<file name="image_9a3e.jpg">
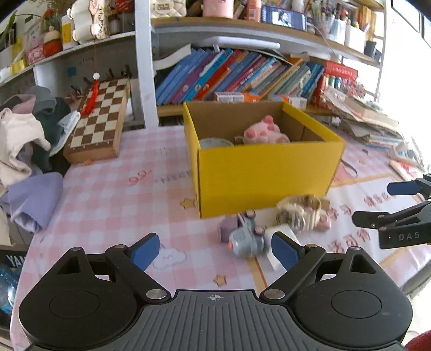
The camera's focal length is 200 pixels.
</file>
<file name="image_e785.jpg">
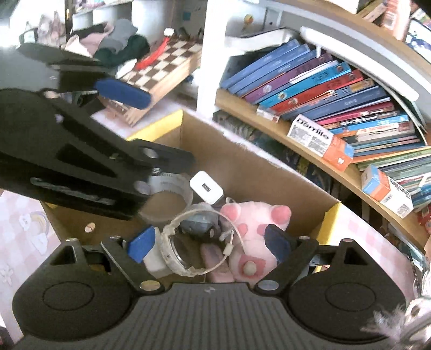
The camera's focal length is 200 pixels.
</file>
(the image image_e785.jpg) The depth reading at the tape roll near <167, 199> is 11.9 in.
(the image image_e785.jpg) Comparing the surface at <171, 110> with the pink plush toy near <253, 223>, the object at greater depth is the surface at <171, 110>.
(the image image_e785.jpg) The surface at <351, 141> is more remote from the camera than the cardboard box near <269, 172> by 4.9 in.
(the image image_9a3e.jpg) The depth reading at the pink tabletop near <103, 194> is 13.2 in.
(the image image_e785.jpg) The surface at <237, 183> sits 10.5 in from the camera.
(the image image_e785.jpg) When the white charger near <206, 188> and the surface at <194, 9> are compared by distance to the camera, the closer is the white charger near <206, 188>.
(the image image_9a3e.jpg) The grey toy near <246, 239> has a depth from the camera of 9.1 in.
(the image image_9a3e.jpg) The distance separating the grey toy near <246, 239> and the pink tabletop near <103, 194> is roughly 10.8 in.
